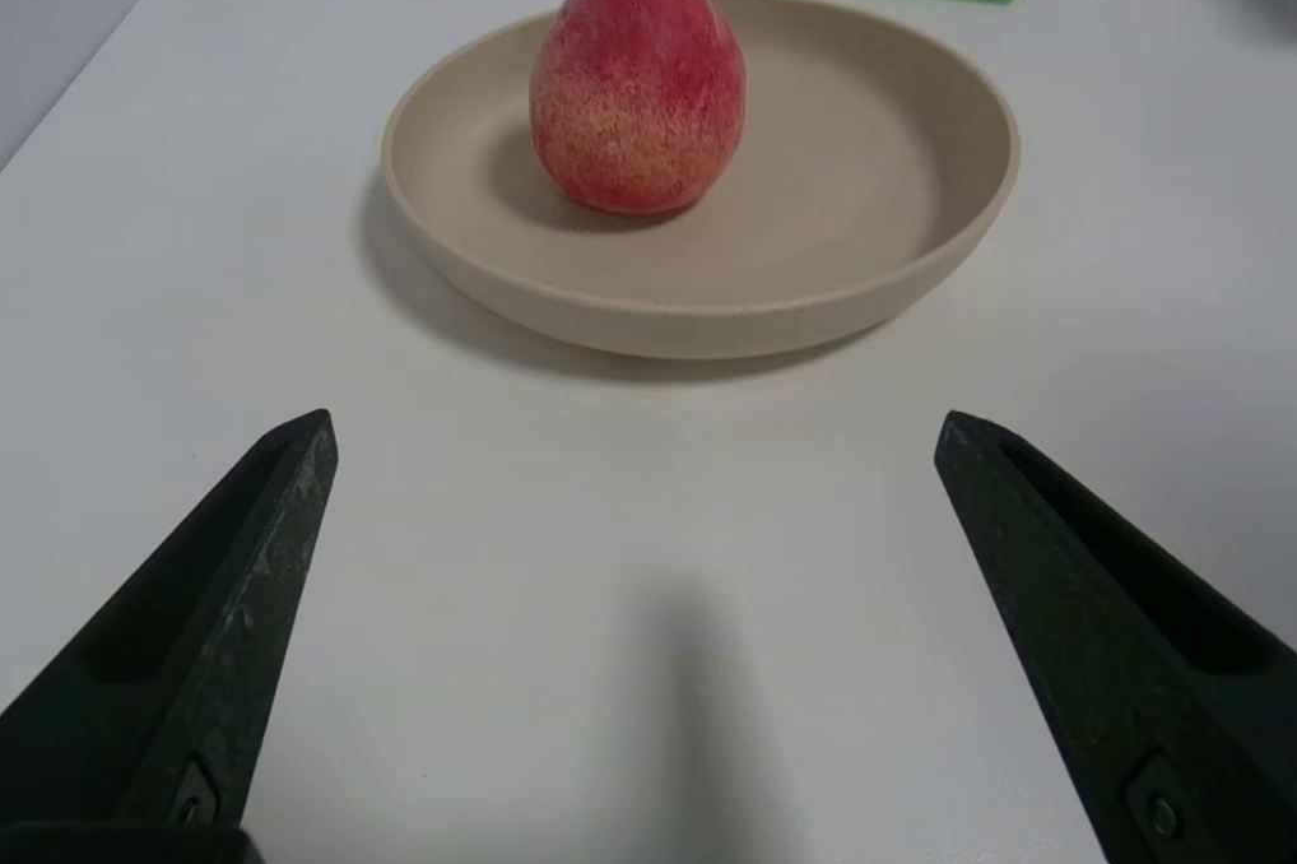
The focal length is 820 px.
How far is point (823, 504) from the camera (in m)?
0.215
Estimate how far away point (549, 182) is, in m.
0.308
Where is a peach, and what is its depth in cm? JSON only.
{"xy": [640, 64], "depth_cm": 24.2}
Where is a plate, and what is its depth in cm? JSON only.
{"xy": [850, 207], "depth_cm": 28.5}
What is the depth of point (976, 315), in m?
0.256
